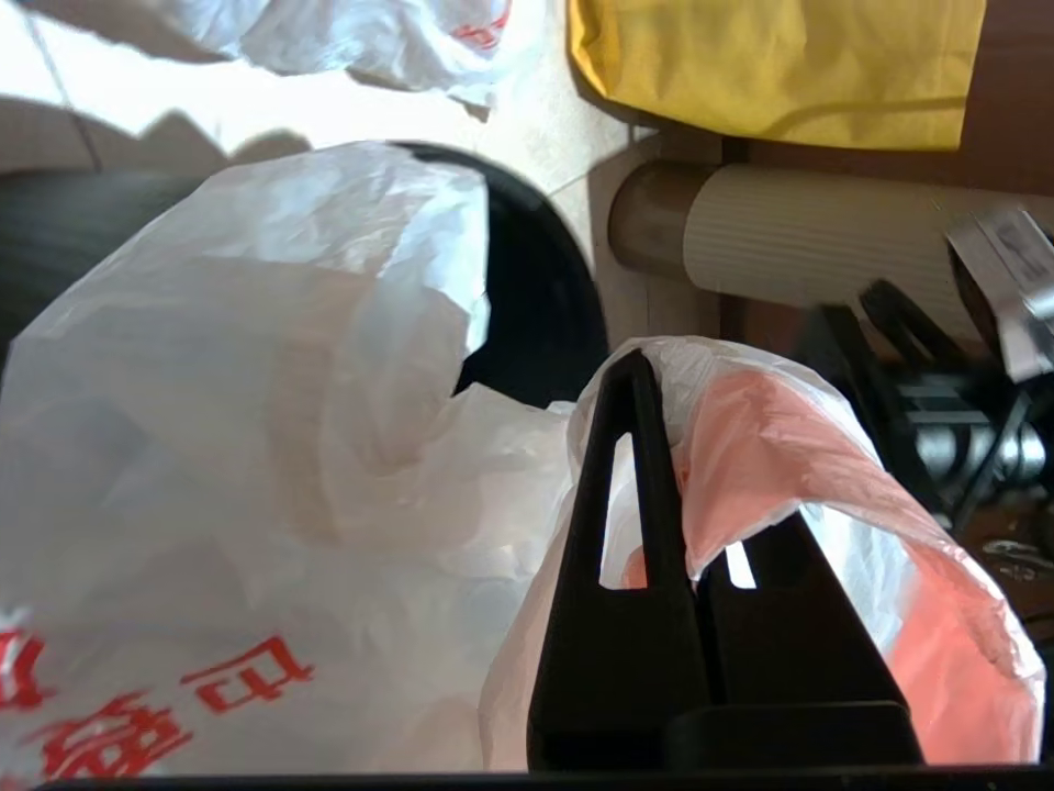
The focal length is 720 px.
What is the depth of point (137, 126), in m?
0.390
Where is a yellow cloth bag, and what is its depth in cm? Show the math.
Pixel: (822, 73)
Opposite edges: (584, 74), (971, 74)
Size in pixels = 971 - 584 = 387 px
Physical size ~ 31.5 cm
Depth = focal length * physical size / size in pixels = 720 * 31.5 / 387 = 58.6 cm
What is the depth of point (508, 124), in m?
0.610
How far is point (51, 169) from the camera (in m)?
0.358
